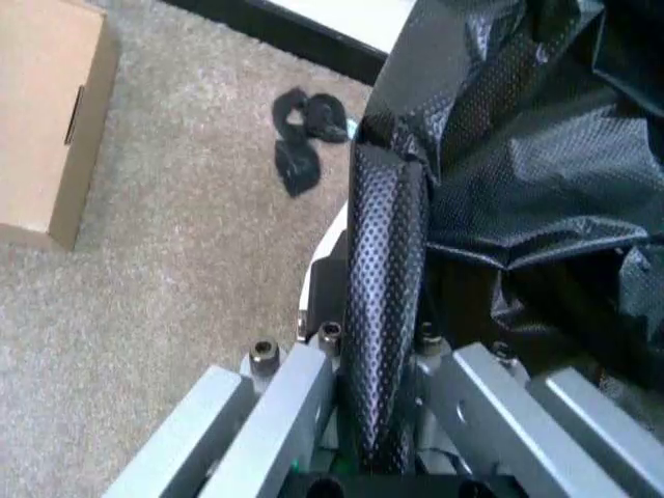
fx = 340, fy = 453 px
> Along the viewing direction, how far away is the bag at (382,311), in millimetres?
Approximately 88 mm.
> Judging from the image, how far is the spot at pixel (337,415) from the bag at (382,311), in millimetres?
Approximately 26 mm.
> Estimate how far the spot at pixel (18,159) lies from the spot at pixel (362,28) in the physical scene. Use millimetres.
Approximately 389 mm.
> Given the spot at pixel (274,162) and the spot at pixel (17,292), return the one farther from the camera.
The spot at pixel (274,162).
> Estimate the true distance between the spot at pixel (110,463) and the spot at pixel (389,349). Use millimetres.
Approximately 360 mm.
> Who's closer to the camera, the spot at pixel (389,349) or the spot at pixel (110,463)?
The spot at pixel (389,349).
> What's the distance to the spot at pixel (18,159) from the camera position, in millimetres?
Approximately 298 mm.
> Roughly how far is the spot at pixel (274,162) from the spot at pixel (17,292) in the actual scene, in millimetres?
Approximately 284 mm.
